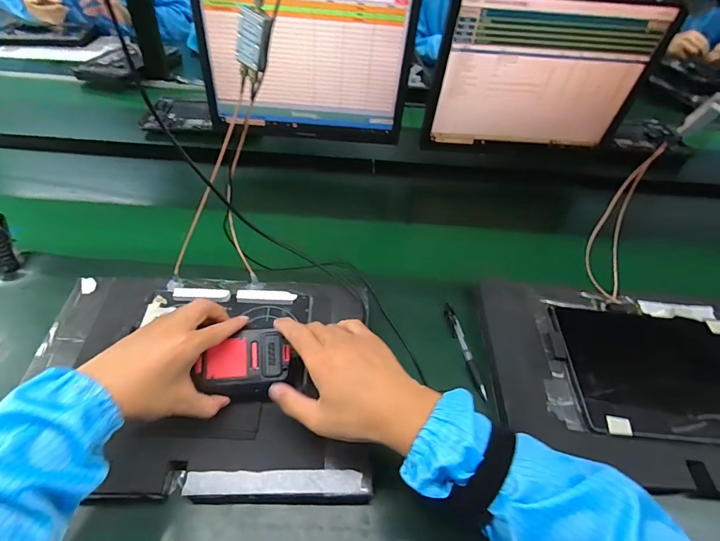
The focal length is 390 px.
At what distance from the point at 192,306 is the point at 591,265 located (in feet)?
1.791

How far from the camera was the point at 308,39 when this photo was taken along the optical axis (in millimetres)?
650

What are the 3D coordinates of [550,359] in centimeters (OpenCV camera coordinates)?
(24.0, 11.2, 50.8)

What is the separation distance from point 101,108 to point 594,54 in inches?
43.15

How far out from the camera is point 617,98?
0.712m

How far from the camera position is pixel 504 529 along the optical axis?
30.1 cm

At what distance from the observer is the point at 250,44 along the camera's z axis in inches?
13.64

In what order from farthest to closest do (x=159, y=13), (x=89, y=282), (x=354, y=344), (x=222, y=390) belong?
(x=159, y=13) > (x=89, y=282) > (x=222, y=390) > (x=354, y=344)

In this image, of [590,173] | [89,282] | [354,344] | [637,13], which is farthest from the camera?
[590,173]

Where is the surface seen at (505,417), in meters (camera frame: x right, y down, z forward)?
(0.168, 0.172, 0.467)

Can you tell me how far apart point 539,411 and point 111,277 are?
56.8 cm

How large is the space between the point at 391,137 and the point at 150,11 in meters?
0.656

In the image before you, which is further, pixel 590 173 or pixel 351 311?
pixel 590 173

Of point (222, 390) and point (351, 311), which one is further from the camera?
point (351, 311)

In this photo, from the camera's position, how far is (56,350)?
452 mm

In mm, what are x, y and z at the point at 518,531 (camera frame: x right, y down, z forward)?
(113, 187, 289)

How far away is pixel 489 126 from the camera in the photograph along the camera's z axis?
2.465 feet

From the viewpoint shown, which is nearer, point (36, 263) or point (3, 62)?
point (36, 263)

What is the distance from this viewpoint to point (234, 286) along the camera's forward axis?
1.724 ft

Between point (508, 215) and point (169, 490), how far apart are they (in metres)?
0.798

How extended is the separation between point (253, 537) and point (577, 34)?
2.621 feet

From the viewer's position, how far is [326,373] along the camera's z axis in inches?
13.91

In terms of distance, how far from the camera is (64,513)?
0.276 meters
